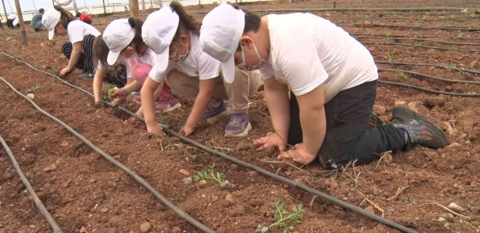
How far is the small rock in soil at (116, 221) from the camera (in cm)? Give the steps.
Opposite edges: (108, 222), (123, 222)
True span ≈ 7.0 cm
Apparent span = 123 - 108 = 15 px
Focal length ≈ 400 px
Distance from the camera = focal length · true span / apparent span = 400 · 7.0 / 15 = 186.7 cm
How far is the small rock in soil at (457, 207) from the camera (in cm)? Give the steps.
Opposite edges: (449, 203), (463, 211)
True span ≈ 6.8 cm
Apparent span = √((463 - 449)² + (211 - 203)²) = 16 px
Distance from the camera = focal length · true span / apparent span = 400 · 6.8 / 16 = 170.0 cm
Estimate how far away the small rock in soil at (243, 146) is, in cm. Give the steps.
Opposite edges: (235, 147), (251, 145)
True span ≈ 10.1 cm
Apparent span = √((251 - 235)² + (147 - 145)²) = 16 px
Distance from the camera = focal length · true span / apparent span = 400 · 10.1 / 16 = 252.5 cm
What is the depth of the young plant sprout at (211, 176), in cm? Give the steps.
Opposite edges: (194, 176), (235, 187)
True span ≈ 23.3 cm
Apparent span = √((235 - 194)² + (187 - 176)²) = 42 px
Distance from the camera = focal length · true span / apparent span = 400 · 23.3 / 42 = 221.9 cm
